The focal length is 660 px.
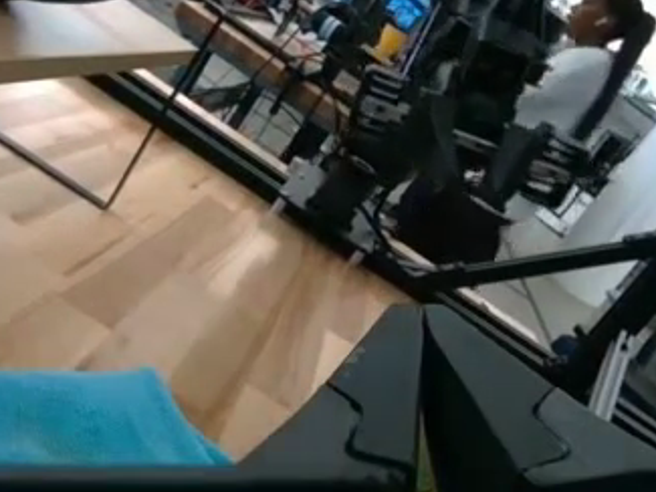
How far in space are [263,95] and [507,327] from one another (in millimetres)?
1245

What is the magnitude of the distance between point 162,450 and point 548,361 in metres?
0.62

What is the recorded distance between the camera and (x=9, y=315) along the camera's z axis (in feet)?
1.23

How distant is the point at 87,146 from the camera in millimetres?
620

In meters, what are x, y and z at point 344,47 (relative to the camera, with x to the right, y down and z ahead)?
(0.049, -0.574, 1.865)

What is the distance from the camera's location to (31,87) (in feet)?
2.15

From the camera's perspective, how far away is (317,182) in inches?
32.08

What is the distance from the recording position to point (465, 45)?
513 mm

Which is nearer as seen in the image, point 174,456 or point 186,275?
point 174,456

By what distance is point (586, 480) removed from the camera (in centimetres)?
4.8

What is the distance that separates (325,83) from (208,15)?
0.39 m

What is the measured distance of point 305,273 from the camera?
0.67 m

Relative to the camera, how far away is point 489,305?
886 millimetres

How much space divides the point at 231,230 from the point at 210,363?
0.735 feet

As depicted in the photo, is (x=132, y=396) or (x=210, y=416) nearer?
(x=132, y=396)

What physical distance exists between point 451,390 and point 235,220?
609 millimetres

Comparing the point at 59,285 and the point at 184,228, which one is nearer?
the point at 59,285

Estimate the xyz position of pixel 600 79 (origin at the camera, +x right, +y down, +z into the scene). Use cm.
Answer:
(21.3, -13.0, 49.3)

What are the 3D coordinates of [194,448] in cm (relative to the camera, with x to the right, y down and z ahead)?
(-6.8, 10.5, 34.7)

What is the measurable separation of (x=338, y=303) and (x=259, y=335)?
151 mm

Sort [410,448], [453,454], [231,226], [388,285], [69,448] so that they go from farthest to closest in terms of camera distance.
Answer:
1. [388,285]
2. [231,226]
3. [69,448]
4. [453,454]
5. [410,448]

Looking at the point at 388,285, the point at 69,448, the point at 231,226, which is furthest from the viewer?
the point at 388,285

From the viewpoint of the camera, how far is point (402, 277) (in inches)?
31.43
